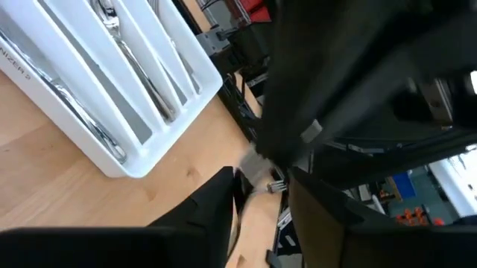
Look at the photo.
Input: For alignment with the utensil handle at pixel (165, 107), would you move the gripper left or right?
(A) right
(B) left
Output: B
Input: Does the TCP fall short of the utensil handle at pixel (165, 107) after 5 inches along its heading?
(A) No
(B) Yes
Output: B
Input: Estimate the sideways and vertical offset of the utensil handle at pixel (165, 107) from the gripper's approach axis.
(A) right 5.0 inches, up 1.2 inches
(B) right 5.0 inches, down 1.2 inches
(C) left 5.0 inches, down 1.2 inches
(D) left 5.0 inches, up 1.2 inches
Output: C
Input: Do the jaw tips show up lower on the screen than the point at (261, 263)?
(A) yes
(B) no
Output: B
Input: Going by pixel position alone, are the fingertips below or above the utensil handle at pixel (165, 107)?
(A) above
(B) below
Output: B
